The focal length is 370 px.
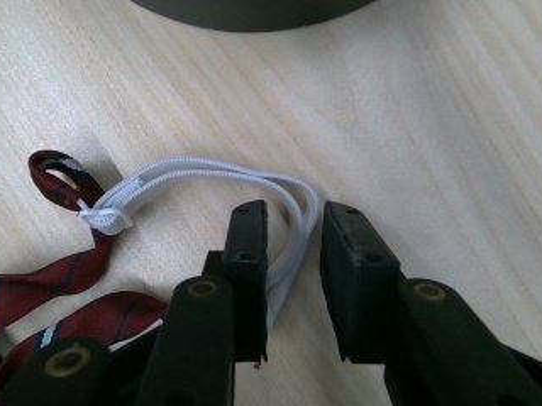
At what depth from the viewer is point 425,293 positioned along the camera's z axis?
0.068m

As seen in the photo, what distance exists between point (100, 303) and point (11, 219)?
0.042m

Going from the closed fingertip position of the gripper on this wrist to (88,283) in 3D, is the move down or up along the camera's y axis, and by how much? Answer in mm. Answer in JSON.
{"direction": "down", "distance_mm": 18}

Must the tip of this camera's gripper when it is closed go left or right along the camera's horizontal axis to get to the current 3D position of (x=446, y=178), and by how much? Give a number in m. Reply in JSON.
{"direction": "right", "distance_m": 0.050}

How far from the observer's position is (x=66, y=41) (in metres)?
0.111

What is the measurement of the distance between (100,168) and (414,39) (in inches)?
4.12

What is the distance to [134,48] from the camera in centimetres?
11.1

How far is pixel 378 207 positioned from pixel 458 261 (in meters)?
0.030

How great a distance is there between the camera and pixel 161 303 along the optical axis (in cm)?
11.0

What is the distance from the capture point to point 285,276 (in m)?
0.114

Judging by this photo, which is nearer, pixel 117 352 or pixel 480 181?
pixel 117 352

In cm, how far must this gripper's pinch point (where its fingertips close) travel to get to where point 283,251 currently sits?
0.8

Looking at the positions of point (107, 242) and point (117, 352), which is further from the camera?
point (107, 242)

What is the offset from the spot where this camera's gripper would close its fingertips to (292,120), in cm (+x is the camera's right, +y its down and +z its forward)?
(0.2, -3.2, 0.1)

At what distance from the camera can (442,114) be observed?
0.115 m

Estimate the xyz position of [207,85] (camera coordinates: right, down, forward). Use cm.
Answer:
(-2.0, -3.6, 11.2)

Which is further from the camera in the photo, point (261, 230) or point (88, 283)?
point (88, 283)

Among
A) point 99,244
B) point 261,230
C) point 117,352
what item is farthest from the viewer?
point 99,244

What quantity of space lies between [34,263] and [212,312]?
81mm

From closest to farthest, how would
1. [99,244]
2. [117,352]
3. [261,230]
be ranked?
1. [117,352]
2. [261,230]
3. [99,244]

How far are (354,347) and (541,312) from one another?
81mm

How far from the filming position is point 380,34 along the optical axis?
11.4 cm

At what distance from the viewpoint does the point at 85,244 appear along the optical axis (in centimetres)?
11.3

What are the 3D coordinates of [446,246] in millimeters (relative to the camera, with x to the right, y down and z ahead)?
(54, 13, 116)

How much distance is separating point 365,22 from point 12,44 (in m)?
0.109

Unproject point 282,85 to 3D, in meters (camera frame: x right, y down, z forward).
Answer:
(0.003, -0.036, 0.113)

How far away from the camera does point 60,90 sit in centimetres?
11.1
